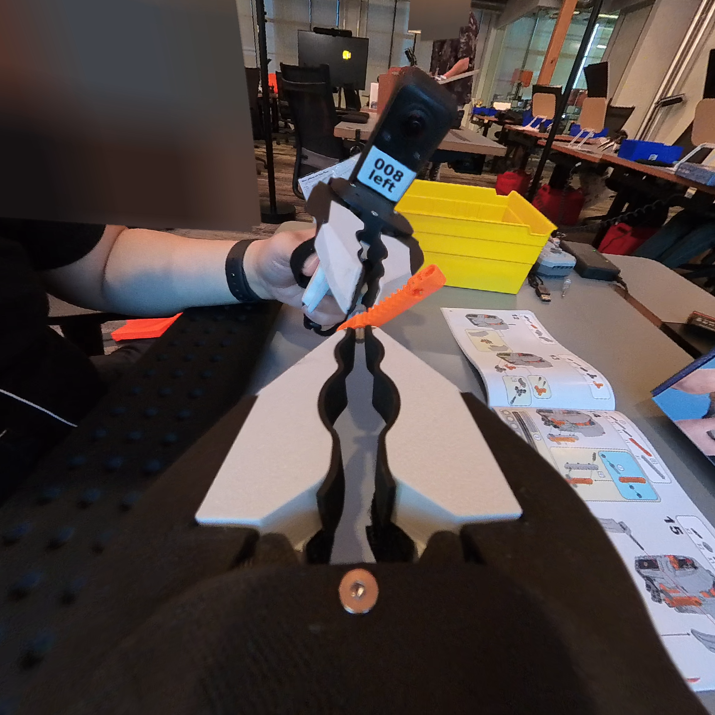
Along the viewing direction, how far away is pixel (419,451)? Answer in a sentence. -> That's 0.077 m.
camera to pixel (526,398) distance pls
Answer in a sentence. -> Pixel (526,398) sits about 0.305 m away.
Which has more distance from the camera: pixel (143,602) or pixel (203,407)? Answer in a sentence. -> That would be pixel (203,407).
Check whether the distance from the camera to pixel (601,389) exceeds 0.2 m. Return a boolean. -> True
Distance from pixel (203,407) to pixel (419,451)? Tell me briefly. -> About 0.219 m, straight-line.
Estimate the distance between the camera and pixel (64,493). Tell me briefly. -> 0.195 m, roughly.
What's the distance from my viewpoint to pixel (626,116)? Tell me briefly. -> Maybe 3.647 m.
